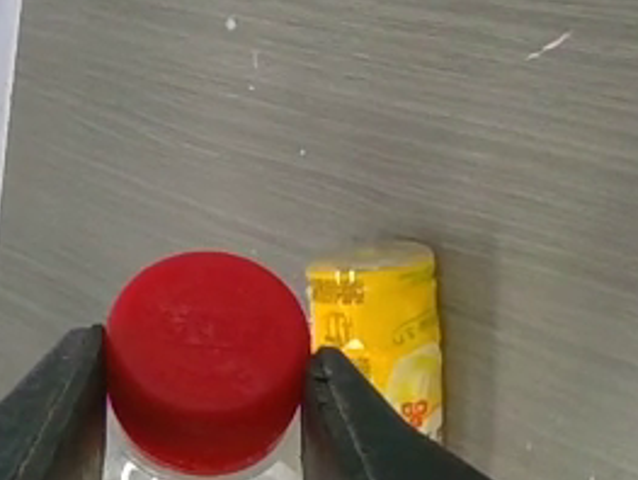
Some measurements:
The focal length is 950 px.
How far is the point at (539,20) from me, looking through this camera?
0.479 meters
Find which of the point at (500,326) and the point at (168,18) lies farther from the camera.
the point at (168,18)
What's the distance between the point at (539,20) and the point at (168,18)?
0.257 meters
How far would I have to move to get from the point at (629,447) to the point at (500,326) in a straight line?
0.085 meters
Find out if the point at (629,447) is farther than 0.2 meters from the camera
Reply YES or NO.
YES
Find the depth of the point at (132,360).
0.131 meters
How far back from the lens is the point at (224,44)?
0.600 meters
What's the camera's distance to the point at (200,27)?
0.610 meters
